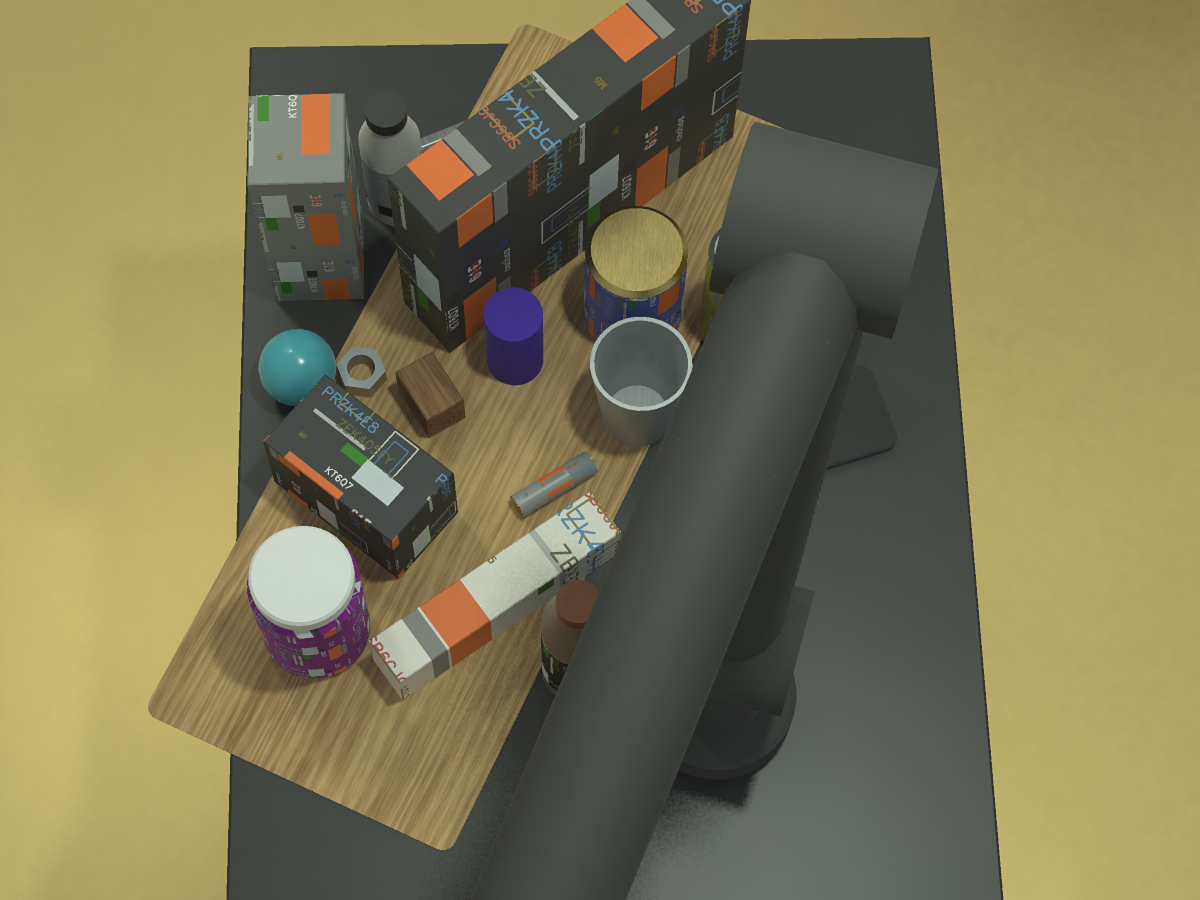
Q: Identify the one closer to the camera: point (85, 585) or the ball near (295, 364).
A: the ball near (295, 364)
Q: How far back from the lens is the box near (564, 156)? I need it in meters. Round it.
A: about 1.8 m
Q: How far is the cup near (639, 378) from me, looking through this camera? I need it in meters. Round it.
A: about 1.9 m
